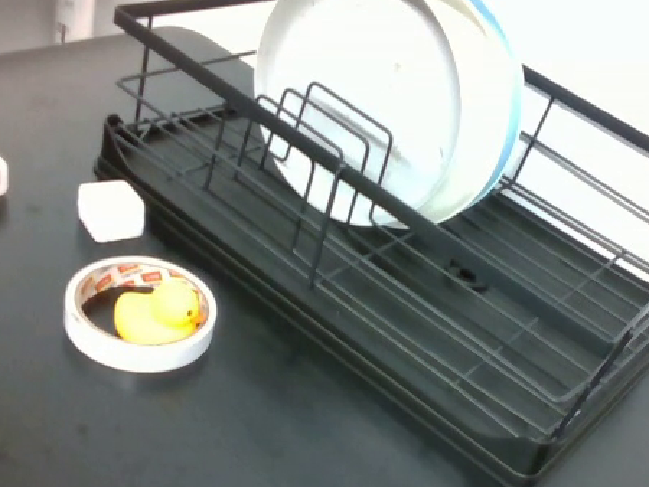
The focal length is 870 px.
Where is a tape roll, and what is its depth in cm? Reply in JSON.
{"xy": [123, 271], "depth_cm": 57.9}
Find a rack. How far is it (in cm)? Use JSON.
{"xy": [508, 320], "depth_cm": 67.7}
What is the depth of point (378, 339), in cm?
60.5
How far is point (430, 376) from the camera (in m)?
0.591
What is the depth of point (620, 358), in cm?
65.9
